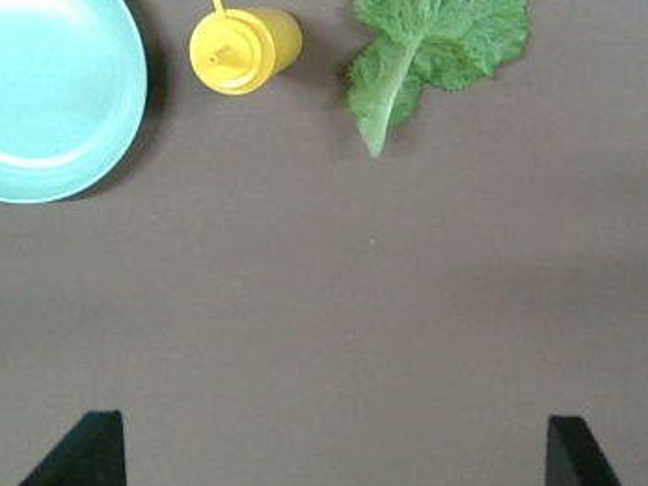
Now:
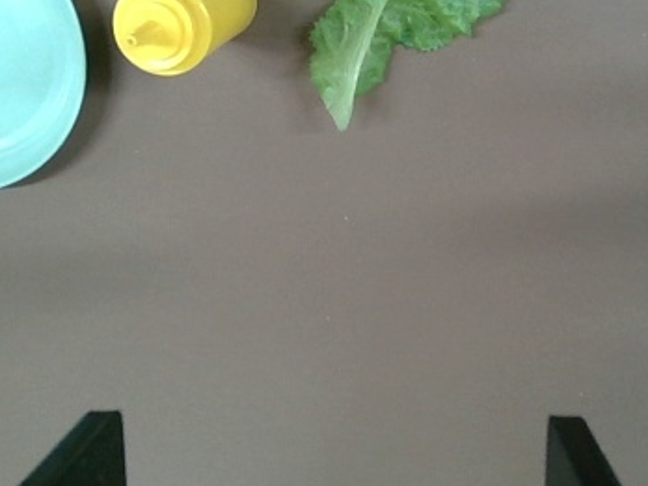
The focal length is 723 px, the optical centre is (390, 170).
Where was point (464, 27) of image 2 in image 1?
[487, 69]
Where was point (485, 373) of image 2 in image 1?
[495, 394]
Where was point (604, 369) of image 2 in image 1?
[607, 395]
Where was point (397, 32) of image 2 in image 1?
[427, 72]
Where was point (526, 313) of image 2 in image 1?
[535, 338]
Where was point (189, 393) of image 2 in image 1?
[214, 405]
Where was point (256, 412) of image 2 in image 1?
[276, 426]
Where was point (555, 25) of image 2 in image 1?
[568, 71]
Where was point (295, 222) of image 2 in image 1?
[324, 243]
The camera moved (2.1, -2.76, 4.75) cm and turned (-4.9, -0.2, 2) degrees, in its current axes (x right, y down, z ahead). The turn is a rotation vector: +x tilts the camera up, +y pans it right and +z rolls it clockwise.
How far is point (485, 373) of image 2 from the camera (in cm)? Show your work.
In image 1: (495, 394)
Lens distortion: small
Corrected for the turn = (495, 394) rotated by (4.9, 0.2, -2) degrees = (502, 324)
Parallax in y = 324 - 373 = -49 px
Pixels from centre = 324 - 170 = 154 px
Depth = (focal length · move down - pixels from centre · move ahead) / parallax = (723 · (-2.76) - 154 · 4.75) / (-49) = (-1995.48 - 731.5) / (-49) = -2726.98 / (-49) = 55.7 cm
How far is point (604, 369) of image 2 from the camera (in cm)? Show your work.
In image 1: (607, 395)
Lens distortion: small
Corrected for the turn = (607, 395) rotated by (4.9, 0.2, -2) degrees = (611, 321)
Parallax in y = 321 - 369 = -48 px
Pixels from centre = 321 - 170 = 151 px
Depth = (focal length · move down - pixels from centre · move ahead) / parallax = (723 · (-2.76) - 151 · 4.75) / (-48) = (-1995.48 - 717.25) / (-48) = -2712.73 / (-48) = 56.5 cm
